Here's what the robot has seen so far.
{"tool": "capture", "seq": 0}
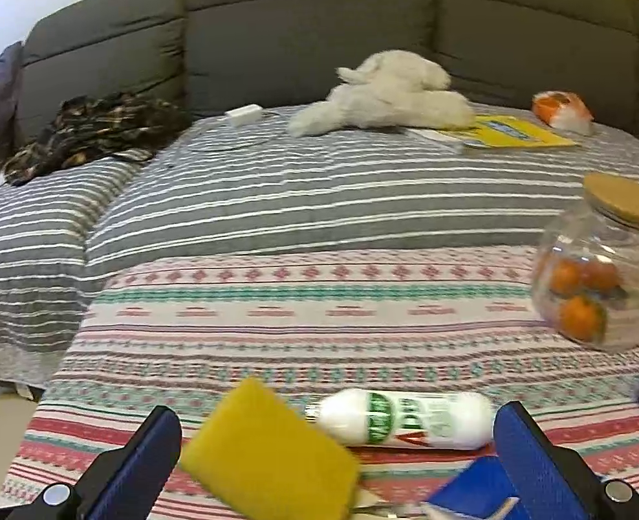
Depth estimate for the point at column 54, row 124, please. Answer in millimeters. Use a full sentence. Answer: From the lens, the point at column 54, row 124 is about 745 mm away.
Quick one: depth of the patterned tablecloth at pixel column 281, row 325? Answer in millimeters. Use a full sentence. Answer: The camera sees the patterned tablecloth at pixel column 281, row 325 at a depth of 339 mm.
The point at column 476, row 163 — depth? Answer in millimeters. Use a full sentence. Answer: Measured from the camera, the point at column 476, row 163 is 452 mm away.
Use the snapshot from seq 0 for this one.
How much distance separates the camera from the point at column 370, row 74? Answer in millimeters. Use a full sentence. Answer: From the lens, the point at column 370, row 74 is about 599 mm away.
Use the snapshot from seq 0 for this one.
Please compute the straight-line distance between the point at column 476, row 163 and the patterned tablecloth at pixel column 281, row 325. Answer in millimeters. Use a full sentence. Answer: Measured point to point, the point at column 476, row 163 and the patterned tablecloth at pixel column 281, row 325 are 306 mm apart.
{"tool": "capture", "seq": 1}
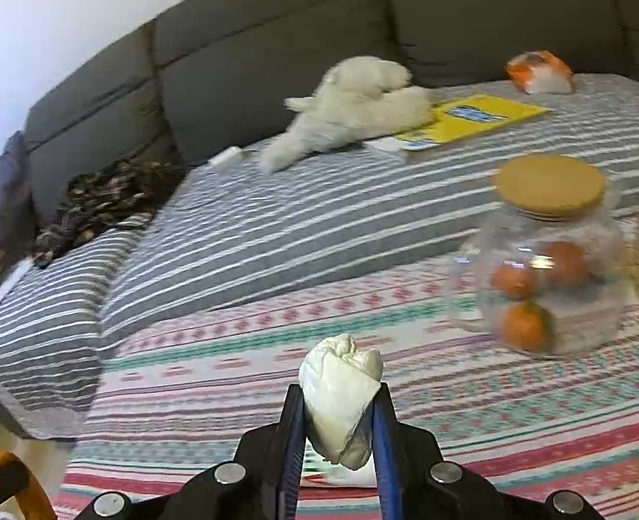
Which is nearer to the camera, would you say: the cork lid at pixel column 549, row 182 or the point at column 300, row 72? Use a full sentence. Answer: Checking the cork lid at pixel column 549, row 182 against the point at column 300, row 72, the one with less depth is the cork lid at pixel column 549, row 182.
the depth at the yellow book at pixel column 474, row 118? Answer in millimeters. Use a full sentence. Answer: The range from the camera to the yellow book at pixel column 474, row 118 is 539 mm.
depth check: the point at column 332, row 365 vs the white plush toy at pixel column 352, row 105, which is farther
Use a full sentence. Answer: Comparing the white plush toy at pixel column 352, row 105 and the point at column 332, row 365, the more distant object is the white plush toy at pixel column 352, row 105.
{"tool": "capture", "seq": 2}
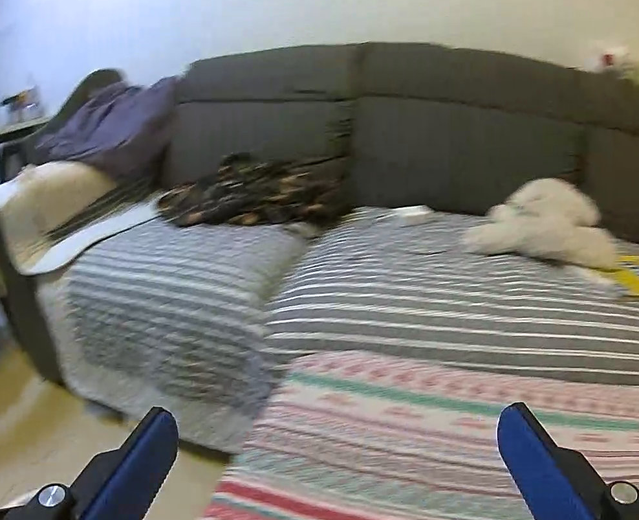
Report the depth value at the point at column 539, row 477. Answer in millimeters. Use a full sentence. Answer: Looking through the camera, the point at column 539, row 477 is about 76 mm away.
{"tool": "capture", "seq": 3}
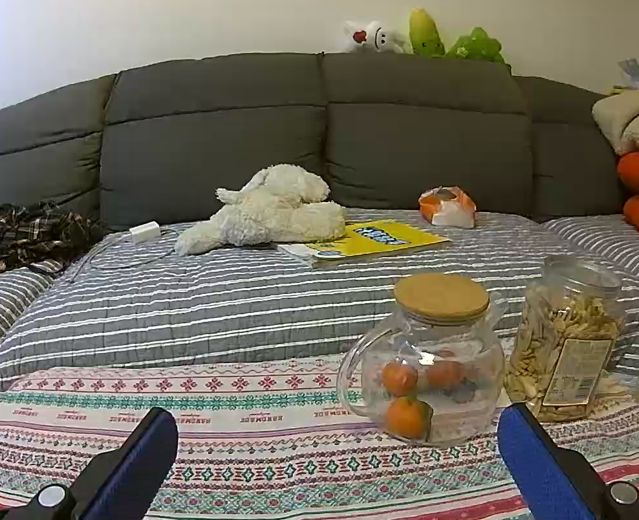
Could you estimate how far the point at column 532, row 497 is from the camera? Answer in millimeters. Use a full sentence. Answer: The point at column 532, row 497 sits 77 mm from the camera.
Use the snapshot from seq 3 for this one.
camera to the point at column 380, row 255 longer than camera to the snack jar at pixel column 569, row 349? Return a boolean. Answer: true
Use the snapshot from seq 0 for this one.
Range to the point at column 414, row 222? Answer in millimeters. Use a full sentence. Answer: From where the picture was taken, the point at column 414, row 222 is about 418 mm away.
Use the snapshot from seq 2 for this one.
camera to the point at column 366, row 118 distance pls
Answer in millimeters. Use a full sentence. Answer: The point at column 366, row 118 is at a depth of 955 mm.
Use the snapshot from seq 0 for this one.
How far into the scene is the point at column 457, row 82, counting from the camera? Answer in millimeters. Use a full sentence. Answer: The camera sees the point at column 457, row 82 at a depth of 797 mm.
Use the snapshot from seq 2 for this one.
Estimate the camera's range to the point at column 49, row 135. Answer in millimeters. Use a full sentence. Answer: The point at column 49, row 135 lies at roughly 862 mm from the camera.
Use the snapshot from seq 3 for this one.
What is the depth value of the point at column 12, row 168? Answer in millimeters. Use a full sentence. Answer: The point at column 12, row 168 has a depth from the camera of 849 mm.
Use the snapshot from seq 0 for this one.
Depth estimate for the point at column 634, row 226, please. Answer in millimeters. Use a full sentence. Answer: The range from the camera to the point at column 634, row 226 is 238 mm.
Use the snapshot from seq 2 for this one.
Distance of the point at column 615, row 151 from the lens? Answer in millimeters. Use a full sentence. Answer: The picture puts the point at column 615, row 151 at a depth of 768 mm.
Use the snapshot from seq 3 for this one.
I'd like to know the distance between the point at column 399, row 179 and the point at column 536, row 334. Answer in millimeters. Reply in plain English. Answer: Straight-line distance, the point at column 399, row 179 to the point at column 536, row 334: 655 mm.
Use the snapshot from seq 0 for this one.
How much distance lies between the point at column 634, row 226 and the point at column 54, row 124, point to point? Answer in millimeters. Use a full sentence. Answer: distance from the point at column 634, row 226 to the point at column 54, row 124 is roughly 1044 mm
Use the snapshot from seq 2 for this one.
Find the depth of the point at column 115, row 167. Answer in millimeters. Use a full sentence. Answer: Seen from the camera, the point at column 115, row 167 lies at a depth of 909 mm.
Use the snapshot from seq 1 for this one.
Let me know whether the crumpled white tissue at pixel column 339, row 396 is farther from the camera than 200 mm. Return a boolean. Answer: false
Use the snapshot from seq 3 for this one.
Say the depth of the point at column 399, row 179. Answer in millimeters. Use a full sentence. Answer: The point at column 399, row 179 has a depth from the camera of 939 mm.
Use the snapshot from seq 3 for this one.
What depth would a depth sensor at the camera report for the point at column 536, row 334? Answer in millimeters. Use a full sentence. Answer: Looking through the camera, the point at column 536, row 334 is about 339 mm away.
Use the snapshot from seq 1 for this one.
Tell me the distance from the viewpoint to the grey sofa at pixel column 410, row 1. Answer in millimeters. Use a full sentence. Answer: The depth of the grey sofa at pixel column 410, row 1 is 743 mm.
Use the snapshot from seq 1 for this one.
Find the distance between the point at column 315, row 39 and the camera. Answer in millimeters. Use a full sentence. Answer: From the lens, the point at column 315, row 39 is about 793 mm away.
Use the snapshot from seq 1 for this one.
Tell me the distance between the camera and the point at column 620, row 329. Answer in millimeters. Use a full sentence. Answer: The camera sees the point at column 620, row 329 at a depth of 257 mm.
